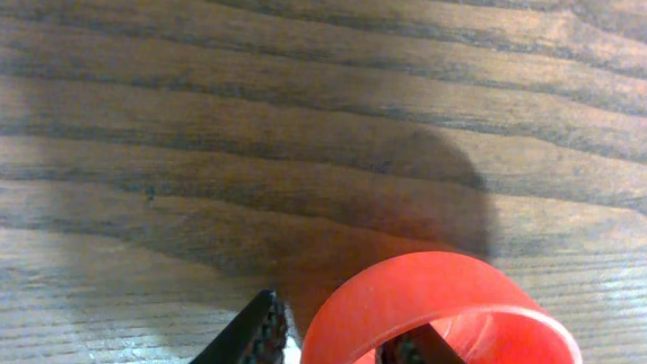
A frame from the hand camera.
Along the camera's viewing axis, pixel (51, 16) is 7.5 cm out.
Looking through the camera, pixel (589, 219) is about 11.4 cm away.
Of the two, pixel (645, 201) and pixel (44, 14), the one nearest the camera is pixel (44, 14).
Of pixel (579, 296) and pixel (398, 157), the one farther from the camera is pixel (579, 296).
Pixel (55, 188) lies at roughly 8.3 cm from the camera.
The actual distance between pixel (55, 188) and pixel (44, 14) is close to 3.6 cm.
